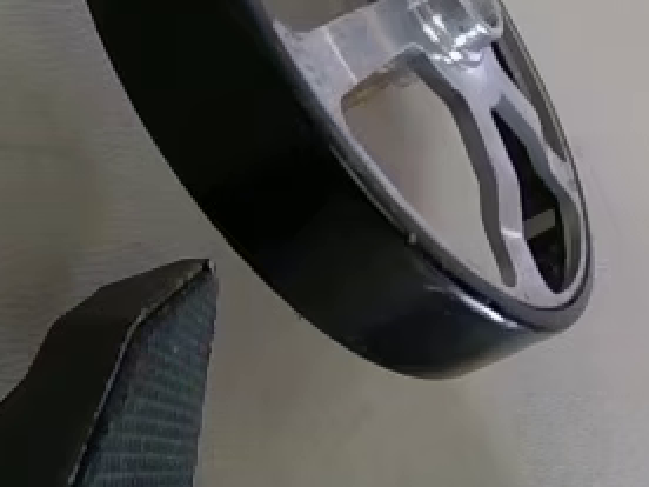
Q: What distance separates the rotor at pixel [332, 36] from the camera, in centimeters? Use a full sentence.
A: From the lens, the rotor at pixel [332, 36] is about 11.9 cm away.
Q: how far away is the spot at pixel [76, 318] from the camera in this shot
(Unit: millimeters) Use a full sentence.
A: The camera sees the spot at pixel [76, 318] at a depth of 88 mm.
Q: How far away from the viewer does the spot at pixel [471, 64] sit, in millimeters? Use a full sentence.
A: The distance between the lens and the spot at pixel [471, 64] is 142 mm.
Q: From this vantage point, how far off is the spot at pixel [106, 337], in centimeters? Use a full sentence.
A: Seen from the camera, the spot at pixel [106, 337] lies at a depth of 8.2 cm.
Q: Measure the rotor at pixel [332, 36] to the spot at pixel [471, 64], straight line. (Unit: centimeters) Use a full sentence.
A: Taking depth into account, the rotor at pixel [332, 36] and the spot at pixel [471, 64] are 3.2 cm apart.
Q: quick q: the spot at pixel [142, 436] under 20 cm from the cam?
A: yes
